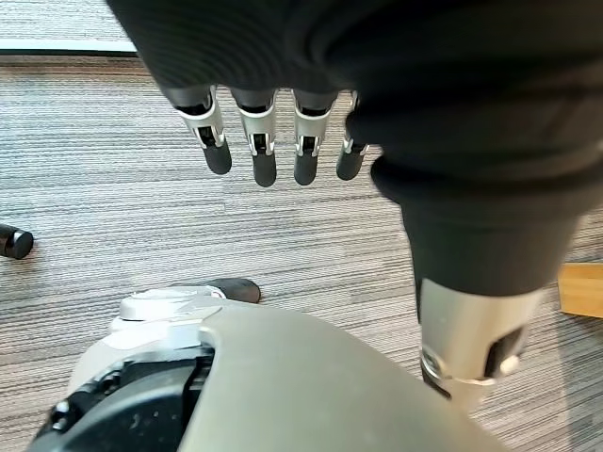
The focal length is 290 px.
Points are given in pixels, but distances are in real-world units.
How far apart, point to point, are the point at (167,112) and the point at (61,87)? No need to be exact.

0.19 m.

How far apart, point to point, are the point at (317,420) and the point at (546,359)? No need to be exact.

1.15 m.

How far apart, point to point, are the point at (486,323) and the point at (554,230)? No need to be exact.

0.03 m.

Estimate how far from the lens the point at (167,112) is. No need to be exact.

0.64 m.

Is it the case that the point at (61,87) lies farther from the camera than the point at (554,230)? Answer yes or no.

Yes.

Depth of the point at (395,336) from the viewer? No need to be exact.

0.75 m.

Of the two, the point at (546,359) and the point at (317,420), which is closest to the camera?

The point at (317,420).

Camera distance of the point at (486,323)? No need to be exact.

0.09 m.

